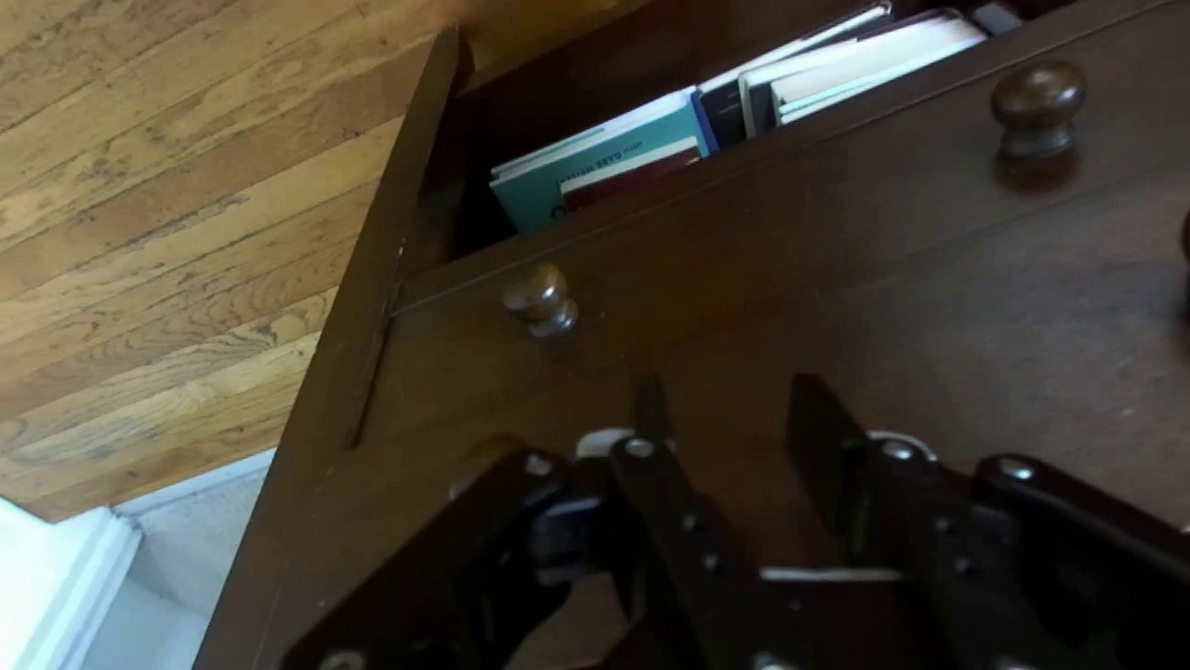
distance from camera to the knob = 26.2 cm
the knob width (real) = 2.2 cm
